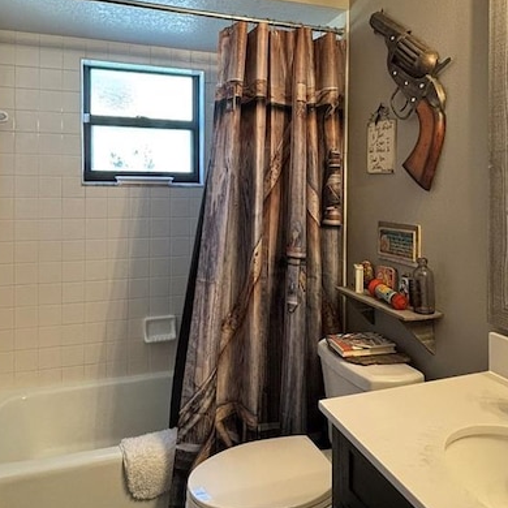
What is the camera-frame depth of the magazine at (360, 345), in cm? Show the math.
Edge pixels: (330, 349), (393, 343)
Real size parallel to the image plane ≈ 22.4 cm
Apparent size = √((393 - 330)² + (349 - 343)²) = 63 px
Focal length ≈ 430 px
Distance from the camera = focal length × real size / apparent size = 430 × 22.4 / 63 = 152.9 cm
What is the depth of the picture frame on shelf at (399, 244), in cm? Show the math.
Edge pixels: (398, 223), (398, 265)
Real size parallel to the image plane ≈ 14.7 cm
Apparent size = 265 - 223 = 42 px
Distance from the camera = focal length × real size / apparent size = 430 × 14.7 / 42 = 150.5 cm
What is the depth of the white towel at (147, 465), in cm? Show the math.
Edge pixels: (148, 433), (148, 501)
Real size parallel to the image plane ≈ 26.0 cm
Apparent size = 501 - 433 = 68 px
Distance from the camera = focal length × real size / apparent size = 430 × 26.0 / 68 = 164.4 cm
